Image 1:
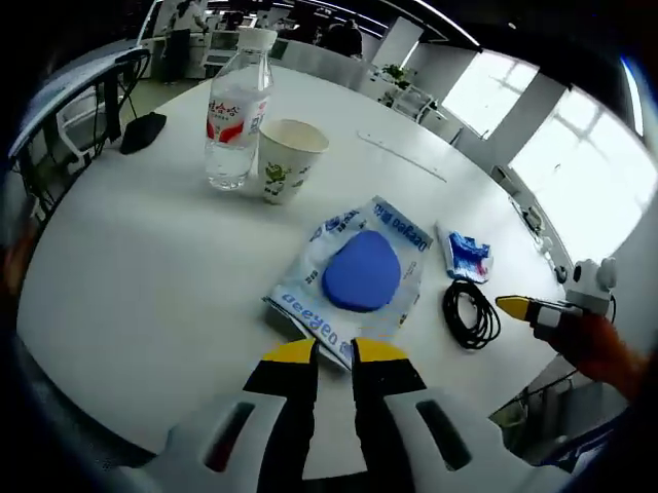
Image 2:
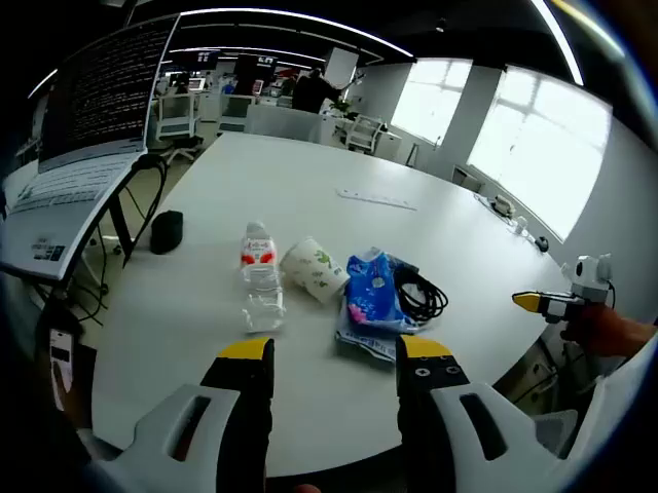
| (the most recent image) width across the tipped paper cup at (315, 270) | 2.2in. |
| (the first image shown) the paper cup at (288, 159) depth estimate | 7.3in. |
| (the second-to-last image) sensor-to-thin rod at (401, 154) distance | 19.9in. |
